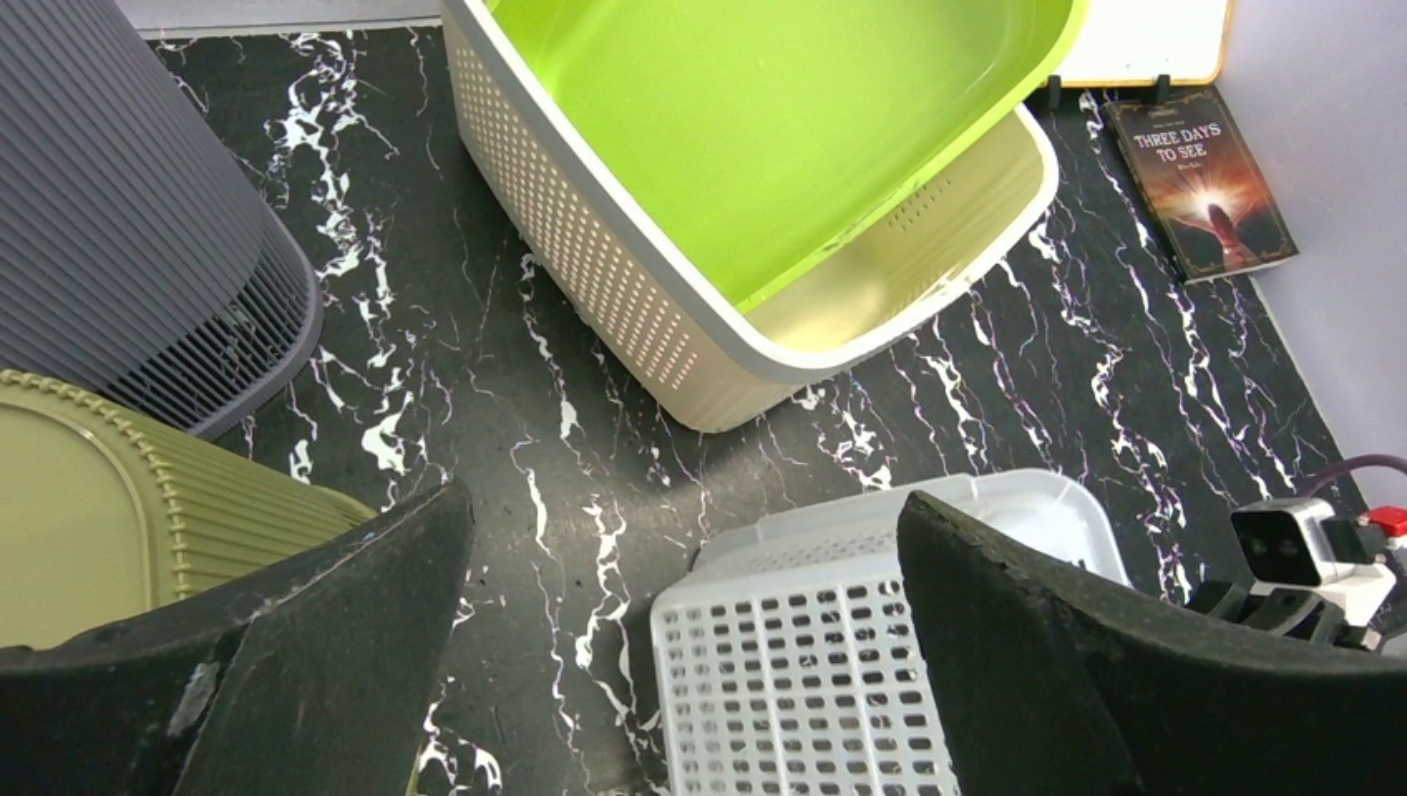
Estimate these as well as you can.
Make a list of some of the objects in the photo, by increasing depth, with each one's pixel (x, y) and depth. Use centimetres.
1. olive green basket: [113, 513], 18.4 cm
2. gray plastic basket: [141, 269], 32.5 cm
3. white plastic basket: [714, 367], 40.9 cm
4. green plastic tray: [760, 138], 50.8 cm
5. book: [1193, 168], 74.9 cm

